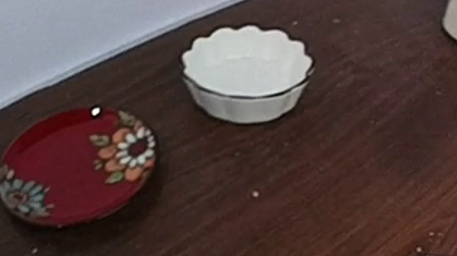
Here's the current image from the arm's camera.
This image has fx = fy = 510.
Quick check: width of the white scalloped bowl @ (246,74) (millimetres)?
130 millimetres

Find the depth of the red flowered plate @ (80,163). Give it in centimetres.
47.9 centimetres

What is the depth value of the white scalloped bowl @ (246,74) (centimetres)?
55.7 centimetres

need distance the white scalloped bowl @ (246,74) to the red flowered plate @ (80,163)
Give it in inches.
8.3 inches

